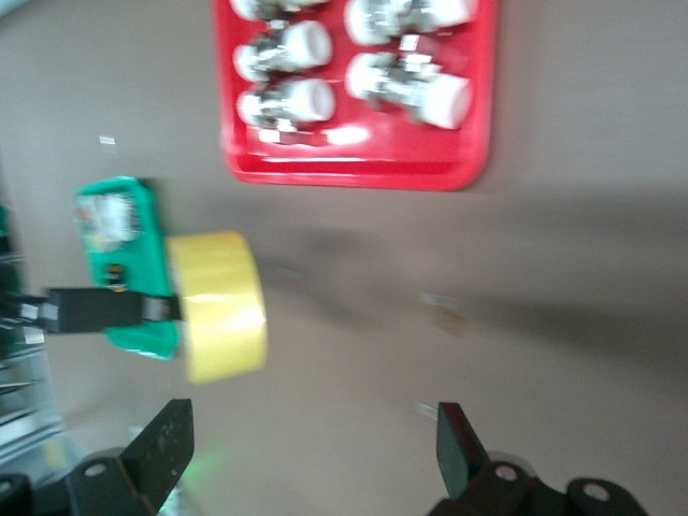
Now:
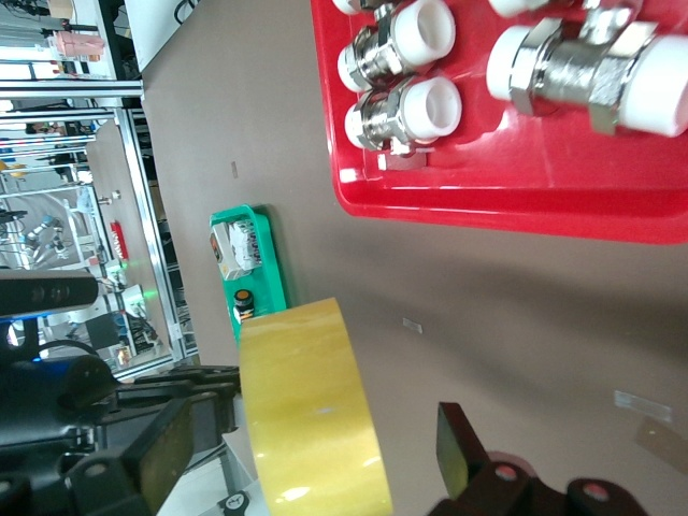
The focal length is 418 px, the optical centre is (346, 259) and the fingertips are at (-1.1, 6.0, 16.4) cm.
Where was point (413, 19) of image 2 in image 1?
[300, 34]
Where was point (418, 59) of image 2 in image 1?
[304, 64]
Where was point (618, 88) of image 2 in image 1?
[421, 98]
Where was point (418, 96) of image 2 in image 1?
[304, 90]
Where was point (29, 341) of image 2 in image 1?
out of view
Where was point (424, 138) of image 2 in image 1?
[306, 121]
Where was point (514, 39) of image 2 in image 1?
[368, 61]
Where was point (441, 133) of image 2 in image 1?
[319, 119]
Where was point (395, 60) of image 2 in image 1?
[288, 61]
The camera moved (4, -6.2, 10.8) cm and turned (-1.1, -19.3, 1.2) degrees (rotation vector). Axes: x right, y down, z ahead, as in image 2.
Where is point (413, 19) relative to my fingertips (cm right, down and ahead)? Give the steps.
Match in image 1: (300, 34)
Lens distortion: small, but the shift is too small to rely on once the turn is undone
Depth ≈ 28.1 cm
Right of the camera ≈ 4.5 cm
Down from the camera ≈ -16.3 cm
From the fingertips = (right, down, depth) - fingertips = (4.5, -16.3, 28.1) - (-1.1, 6.0, 16.4) = (5.6, -22.3, 11.7) cm
If I closed now, would that point be between the fingertips? no
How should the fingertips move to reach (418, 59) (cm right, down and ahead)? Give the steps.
Match in image 1: (304, 64)
Lens distortion: small, but the shift is too small to rely on once the turn is undone
Depth ≈ 29.6 cm
Right of the camera = (x - centre x) · depth / focal length = (418 - 346) · 29.6 / 418 = 5.1 cm
Down from the camera = (y - centre y) · depth / focal length = (59 - 259) · 29.6 / 418 = -14.2 cm
From the fingertips = (right, down, depth) - fingertips = (5.1, -14.2, 29.6) - (-1.1, 6.0, 16.4) = (6.2, -20.2, 13.2) cm
If I closed now, would that point be between the fingertips? no
